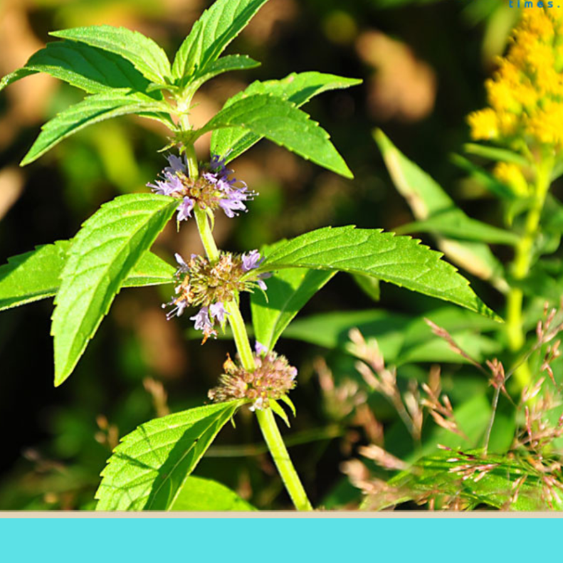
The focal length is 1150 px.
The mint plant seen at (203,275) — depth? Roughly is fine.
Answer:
roughly 19 centimeters
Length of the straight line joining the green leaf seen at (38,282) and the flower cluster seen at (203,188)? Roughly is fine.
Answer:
roughly 3 centimeters
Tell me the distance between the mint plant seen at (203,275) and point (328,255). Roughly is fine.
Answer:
roughly 2 centimeters
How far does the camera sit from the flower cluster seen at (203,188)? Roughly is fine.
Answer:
roughly 18 centimeters
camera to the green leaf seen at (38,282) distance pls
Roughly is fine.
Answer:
roughly 18 centimeters
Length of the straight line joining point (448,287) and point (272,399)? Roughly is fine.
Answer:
roughly 4 centimeters
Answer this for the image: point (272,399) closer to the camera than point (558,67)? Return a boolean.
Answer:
true
